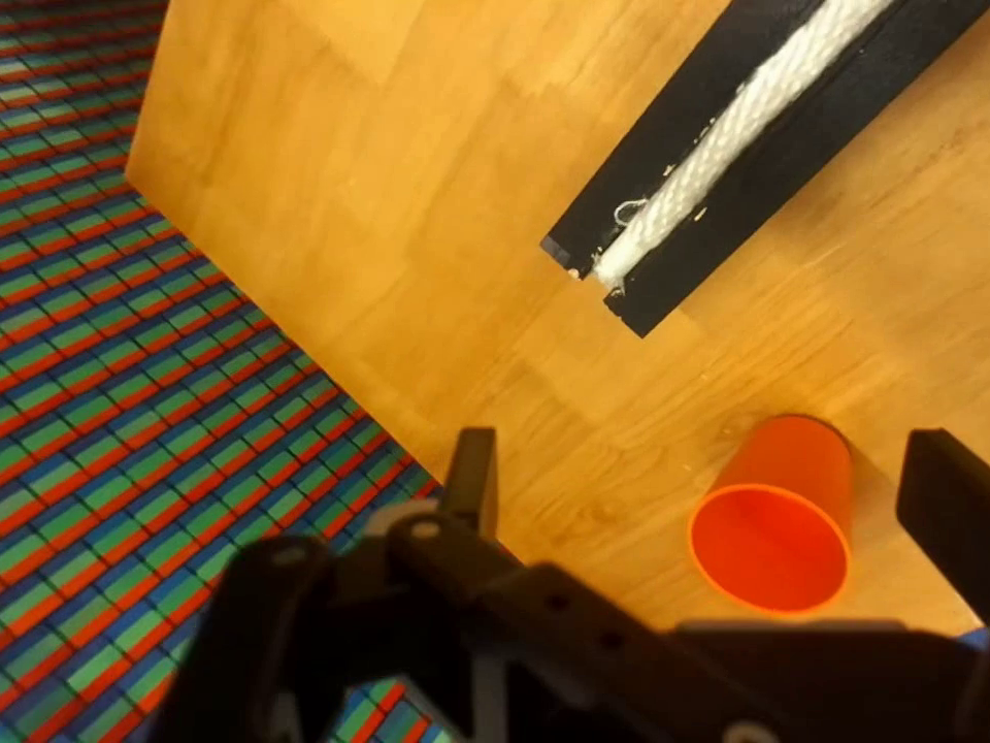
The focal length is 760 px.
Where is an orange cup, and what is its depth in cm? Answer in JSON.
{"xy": [771, 519], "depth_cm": 41.0}
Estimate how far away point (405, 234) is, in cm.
47.8
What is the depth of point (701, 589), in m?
0.516
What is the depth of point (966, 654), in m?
0.092
